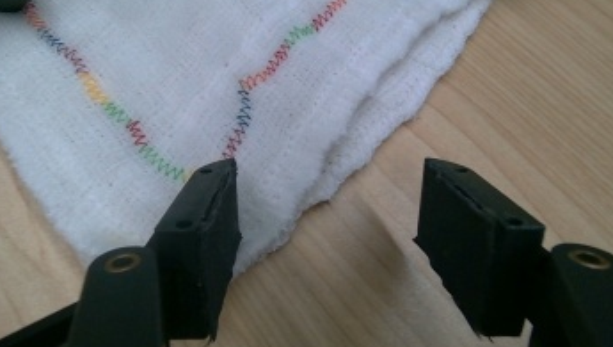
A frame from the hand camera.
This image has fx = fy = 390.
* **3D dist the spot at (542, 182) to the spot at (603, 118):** 0.041 metres
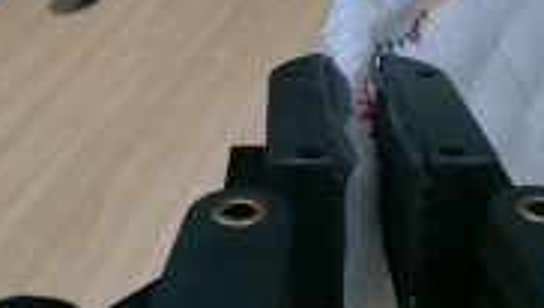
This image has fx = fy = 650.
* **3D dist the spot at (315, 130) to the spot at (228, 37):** 0.365 metres
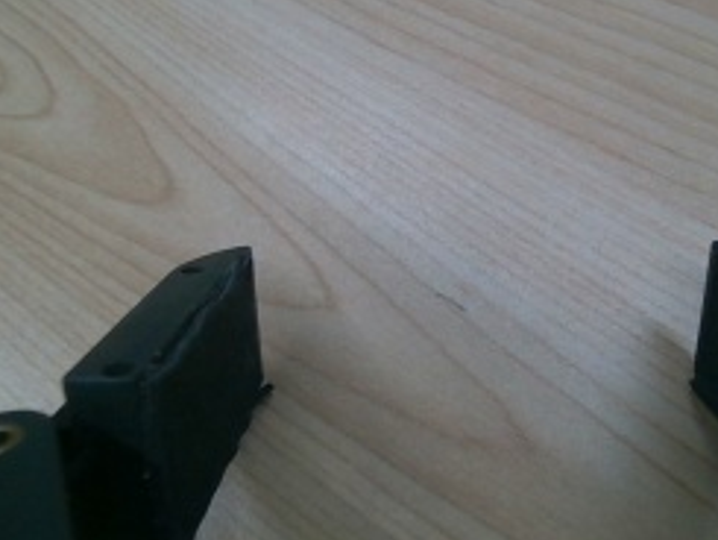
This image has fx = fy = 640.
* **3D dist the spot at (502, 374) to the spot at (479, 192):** 0.036 metres
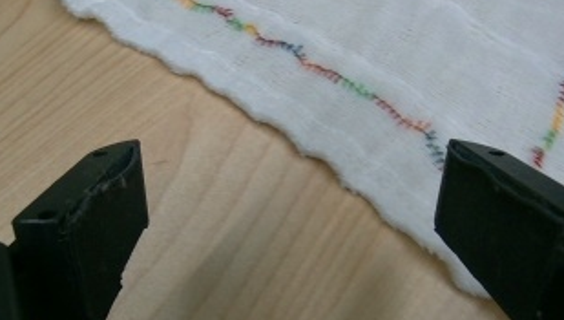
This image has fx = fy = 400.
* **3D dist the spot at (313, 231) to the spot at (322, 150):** 0.029 metres
